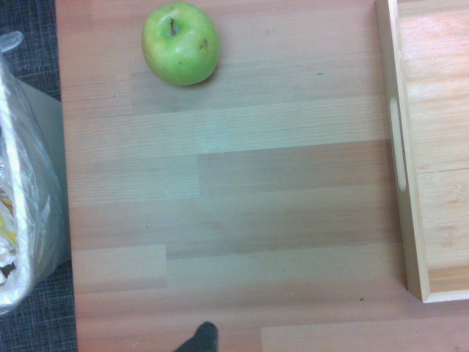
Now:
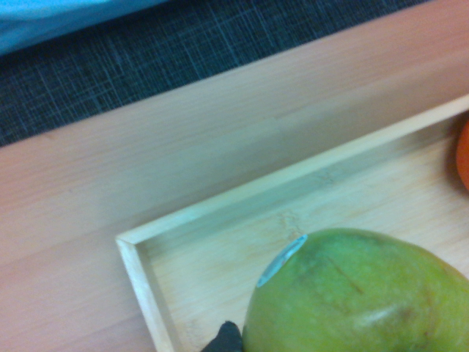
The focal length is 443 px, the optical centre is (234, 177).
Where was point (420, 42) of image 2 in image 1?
out of view
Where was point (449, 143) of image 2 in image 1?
out of view
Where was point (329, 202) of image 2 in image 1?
out of view
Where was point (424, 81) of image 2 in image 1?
out of view
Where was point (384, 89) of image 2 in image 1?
out of view
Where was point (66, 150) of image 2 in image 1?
out of view
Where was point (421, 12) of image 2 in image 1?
out of view
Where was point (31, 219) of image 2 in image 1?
out of view
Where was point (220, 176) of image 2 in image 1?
out of view
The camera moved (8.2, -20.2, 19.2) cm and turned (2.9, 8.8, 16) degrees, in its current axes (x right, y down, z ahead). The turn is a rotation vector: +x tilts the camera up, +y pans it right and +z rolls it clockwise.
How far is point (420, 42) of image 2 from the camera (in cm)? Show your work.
Match in image 1: out of view, so can't triangulate
Depth ≈ 28.2 cm
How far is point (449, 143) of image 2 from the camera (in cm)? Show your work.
Match in image 1: out of view, so can't triangulate
Depth ≈ 27.4 cm
